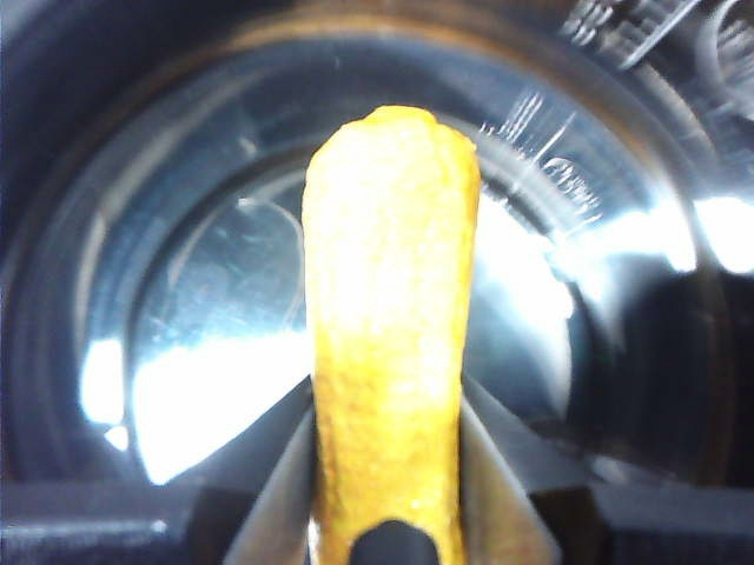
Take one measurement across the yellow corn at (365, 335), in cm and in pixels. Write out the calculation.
Real span ≈ 3.0 cm
Opposite edges: (311, 335), (465, 335)
Span in pixels = 465 - 311 = 154 px
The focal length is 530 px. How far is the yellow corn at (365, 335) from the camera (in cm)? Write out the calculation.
Distance = focal length * real span / span in pixels = 530 * 3.0 / 154 = 10.3 cm
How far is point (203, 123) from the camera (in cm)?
14.8
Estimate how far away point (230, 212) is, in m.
0.170
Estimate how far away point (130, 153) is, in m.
0.144
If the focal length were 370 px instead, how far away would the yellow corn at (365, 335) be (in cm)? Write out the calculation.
Distance = focal length * real span / span in pixels = 370 * 3.0 / 154 = 7.2 cm
